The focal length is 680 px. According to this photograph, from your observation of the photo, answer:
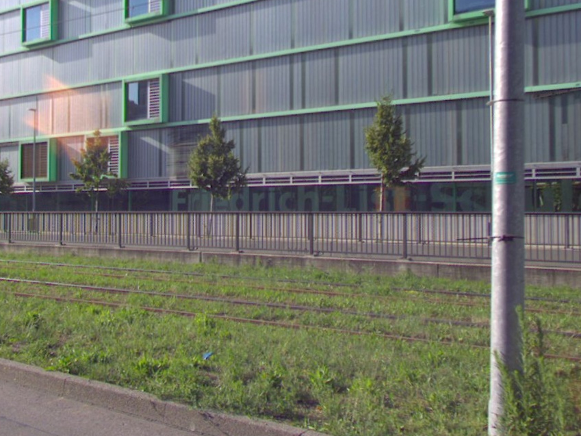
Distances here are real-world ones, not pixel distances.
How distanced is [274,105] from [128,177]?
12462mm

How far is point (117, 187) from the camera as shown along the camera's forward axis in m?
42.2

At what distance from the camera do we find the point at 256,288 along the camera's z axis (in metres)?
11.6

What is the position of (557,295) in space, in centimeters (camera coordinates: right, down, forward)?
(433, 123, 1230)

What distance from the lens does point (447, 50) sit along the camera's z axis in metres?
37.1

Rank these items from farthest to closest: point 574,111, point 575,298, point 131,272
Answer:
point 574,111
point 131,272
point 575,298

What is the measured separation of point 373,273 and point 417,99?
946 inches

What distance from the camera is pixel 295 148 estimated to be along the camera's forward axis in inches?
1625

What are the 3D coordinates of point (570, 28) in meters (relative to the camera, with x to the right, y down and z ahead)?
(12.94, -8.74, 34.45)

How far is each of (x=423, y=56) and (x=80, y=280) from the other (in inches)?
1152

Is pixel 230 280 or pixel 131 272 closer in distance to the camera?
pixel 230 280

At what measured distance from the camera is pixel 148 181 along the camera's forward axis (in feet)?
153

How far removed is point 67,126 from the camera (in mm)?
50939

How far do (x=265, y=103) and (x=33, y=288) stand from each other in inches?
1279

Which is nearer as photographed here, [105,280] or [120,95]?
[105,280]

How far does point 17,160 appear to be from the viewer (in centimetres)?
5326

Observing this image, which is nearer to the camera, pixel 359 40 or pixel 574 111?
pixel 574 111

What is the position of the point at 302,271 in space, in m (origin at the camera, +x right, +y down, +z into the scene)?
(0.21, 1.13, 15.11)

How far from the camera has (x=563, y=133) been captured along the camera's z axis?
34.6 m

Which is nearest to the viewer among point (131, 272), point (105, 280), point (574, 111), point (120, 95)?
point (105, 280)

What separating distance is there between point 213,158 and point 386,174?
9.28 m

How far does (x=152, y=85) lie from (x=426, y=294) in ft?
122

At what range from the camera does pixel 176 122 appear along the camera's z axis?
45.2 metres
